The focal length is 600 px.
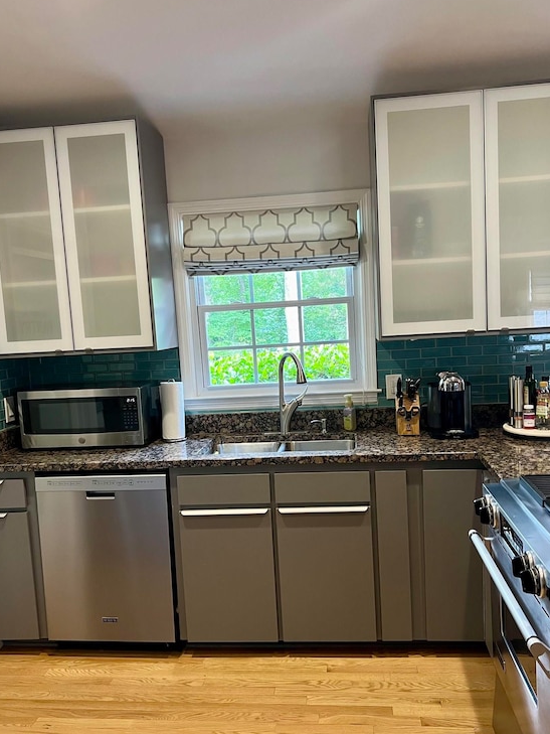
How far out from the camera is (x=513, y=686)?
1.70m

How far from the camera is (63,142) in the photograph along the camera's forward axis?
2784 mm

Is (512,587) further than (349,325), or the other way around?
(349,325)

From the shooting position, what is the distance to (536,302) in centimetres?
264

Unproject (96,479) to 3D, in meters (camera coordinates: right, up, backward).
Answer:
(-0.79, -0.50, -2.65)

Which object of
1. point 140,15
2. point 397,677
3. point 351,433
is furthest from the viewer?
point 351,433

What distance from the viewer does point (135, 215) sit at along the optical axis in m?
2.80

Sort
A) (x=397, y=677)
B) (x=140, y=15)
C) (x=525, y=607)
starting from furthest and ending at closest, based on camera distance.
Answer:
(x=397, y=677) > (x=140, y=15) > (x=525, y=607)

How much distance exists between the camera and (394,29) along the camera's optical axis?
2257 mm

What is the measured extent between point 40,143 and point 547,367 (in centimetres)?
265

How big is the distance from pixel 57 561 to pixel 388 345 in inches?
75.0

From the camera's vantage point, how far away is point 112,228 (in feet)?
9.24

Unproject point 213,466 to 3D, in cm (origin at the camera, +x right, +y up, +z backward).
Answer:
(-27, -44, -261)

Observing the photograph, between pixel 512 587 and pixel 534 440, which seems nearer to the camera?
pixel 512 587

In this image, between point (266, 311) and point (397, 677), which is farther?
point (266, 311)

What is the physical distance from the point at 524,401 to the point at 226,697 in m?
1.82

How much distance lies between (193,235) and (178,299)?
0.35 m

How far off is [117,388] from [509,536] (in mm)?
1862

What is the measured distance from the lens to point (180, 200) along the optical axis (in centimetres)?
318

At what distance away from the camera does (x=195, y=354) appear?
10.7 ft

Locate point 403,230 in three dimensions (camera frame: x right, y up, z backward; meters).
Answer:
(0.58, 0.61, -2.70)

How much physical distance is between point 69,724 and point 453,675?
1.54 m

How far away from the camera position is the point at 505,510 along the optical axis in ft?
5.55
